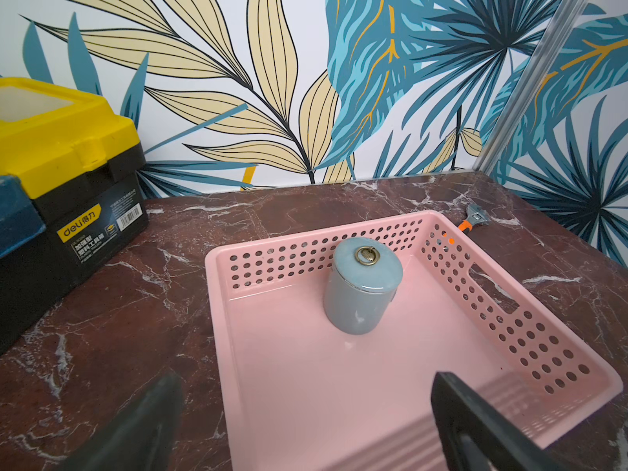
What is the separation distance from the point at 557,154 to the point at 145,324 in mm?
892

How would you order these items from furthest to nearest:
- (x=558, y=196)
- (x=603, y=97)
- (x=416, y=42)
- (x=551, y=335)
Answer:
1. (x=558, y=196)
2. (x=603, y=97)
3. (x=416, y=42)
4. (x=551, y=335)

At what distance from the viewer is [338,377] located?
291 millimetres

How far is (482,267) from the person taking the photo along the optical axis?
34.7 centimetres

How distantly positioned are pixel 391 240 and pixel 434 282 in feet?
0.303

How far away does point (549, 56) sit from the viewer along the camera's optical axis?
627 mm

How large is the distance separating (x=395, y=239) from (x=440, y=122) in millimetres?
414

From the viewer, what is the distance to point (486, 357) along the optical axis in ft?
1.105

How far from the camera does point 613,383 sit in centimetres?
24.6

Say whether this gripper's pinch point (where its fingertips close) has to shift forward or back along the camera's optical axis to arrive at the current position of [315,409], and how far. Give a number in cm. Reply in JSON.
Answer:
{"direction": "forward", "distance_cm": 17.1}

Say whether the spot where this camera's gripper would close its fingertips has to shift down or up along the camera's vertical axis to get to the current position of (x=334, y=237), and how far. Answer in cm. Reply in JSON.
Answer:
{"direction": "up", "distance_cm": 4.8}

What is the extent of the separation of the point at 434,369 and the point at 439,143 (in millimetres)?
566

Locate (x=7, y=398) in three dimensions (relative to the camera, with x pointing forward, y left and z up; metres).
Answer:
(0.235, 0.283, -0.141)

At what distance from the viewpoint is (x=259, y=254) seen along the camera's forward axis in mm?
315

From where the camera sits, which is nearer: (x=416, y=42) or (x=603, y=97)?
(x=416, y=42)

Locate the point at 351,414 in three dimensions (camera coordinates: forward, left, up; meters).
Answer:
(0.268, -0.037, -0.168)

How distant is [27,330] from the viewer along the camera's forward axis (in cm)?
27.9

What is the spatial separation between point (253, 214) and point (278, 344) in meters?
0.241

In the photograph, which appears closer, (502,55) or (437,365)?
(437,365)

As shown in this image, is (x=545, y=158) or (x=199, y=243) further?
(x=545, y=158)

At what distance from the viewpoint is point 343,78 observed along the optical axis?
0.508 m

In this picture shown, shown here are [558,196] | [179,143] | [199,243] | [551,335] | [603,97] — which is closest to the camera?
[551,335]

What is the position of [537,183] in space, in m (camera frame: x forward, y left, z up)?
(0.690, -0.569, 0.124)

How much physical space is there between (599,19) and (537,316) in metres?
0.653

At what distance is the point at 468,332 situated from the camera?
358mm

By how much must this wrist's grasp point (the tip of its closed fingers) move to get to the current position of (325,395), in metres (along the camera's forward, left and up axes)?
(0.181, -0.015, -0.106)

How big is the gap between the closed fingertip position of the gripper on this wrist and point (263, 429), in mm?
199
